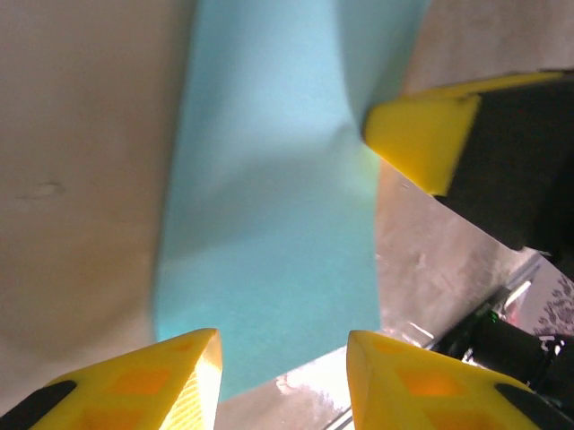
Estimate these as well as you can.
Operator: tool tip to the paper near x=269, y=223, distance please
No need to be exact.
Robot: Straight-line range from the fingertips to the paper near x=269, y=223: 4 cm.
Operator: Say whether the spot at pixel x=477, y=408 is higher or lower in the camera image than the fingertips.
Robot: In the camera image, the spot at pixel x=477, y=408 appears lower than the fingertips.
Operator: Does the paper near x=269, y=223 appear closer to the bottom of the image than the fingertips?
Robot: No.
